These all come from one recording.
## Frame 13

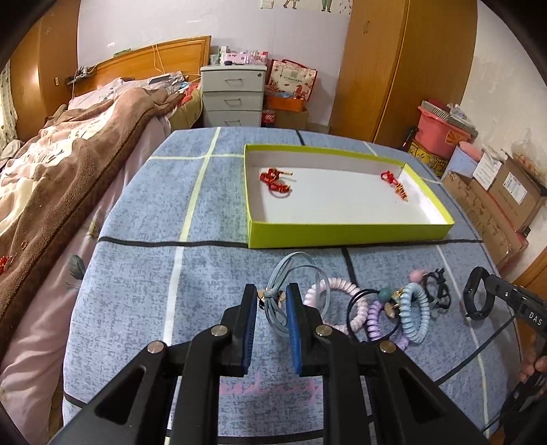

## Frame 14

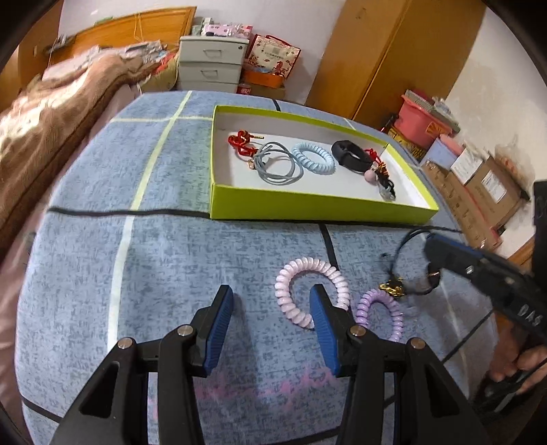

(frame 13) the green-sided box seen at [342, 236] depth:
18.8 cm
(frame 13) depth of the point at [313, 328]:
8.2 cm
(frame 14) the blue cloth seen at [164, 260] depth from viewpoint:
12.5 cm
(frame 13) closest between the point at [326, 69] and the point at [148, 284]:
the point at [148, 284]
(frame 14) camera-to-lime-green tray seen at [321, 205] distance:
16.0 cm
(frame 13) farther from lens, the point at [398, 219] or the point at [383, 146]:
the point at [383, 146]
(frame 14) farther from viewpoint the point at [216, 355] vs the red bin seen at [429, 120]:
the red bin seen at [429, 120]
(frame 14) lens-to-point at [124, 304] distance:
10.0 cm
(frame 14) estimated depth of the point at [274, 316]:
12.6 cm
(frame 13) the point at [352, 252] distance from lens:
19.9 cm
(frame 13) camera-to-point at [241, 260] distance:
18.0 cm
